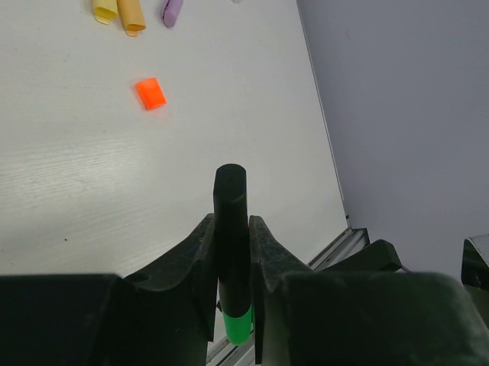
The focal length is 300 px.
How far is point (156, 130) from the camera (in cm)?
34.0
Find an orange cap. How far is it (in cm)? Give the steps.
Position in the image: (148, 88)
Edge pixels: (144, 80), (157, 107)
Apparent span = sqrt((157 - 144)**2 + (107 - 80)**2) = 30 px
Real span ~ 3.1 cm
Distance from the camera = focal length * real span / apparent span = 300 * 3.1 / 30 = 31.0 cm
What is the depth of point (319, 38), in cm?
73.8
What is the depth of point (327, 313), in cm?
3.1
